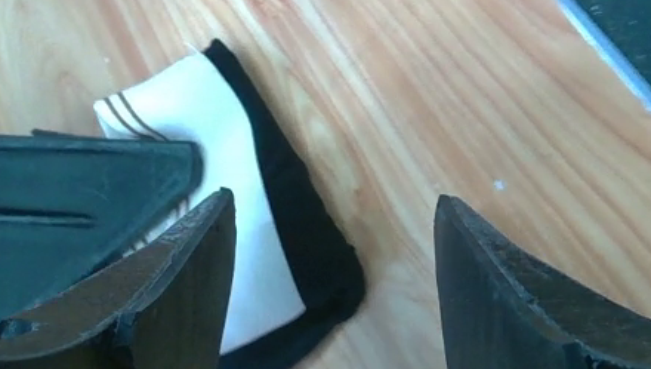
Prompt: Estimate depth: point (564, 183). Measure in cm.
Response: 14.6 cm

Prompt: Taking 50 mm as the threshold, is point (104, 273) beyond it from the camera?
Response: yes

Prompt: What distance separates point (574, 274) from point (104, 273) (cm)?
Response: 10.3 cm

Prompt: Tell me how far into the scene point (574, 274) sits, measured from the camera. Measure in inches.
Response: 5.8 in

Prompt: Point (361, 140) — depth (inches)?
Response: 7.0 in

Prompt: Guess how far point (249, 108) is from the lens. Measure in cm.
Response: 19.1 cm

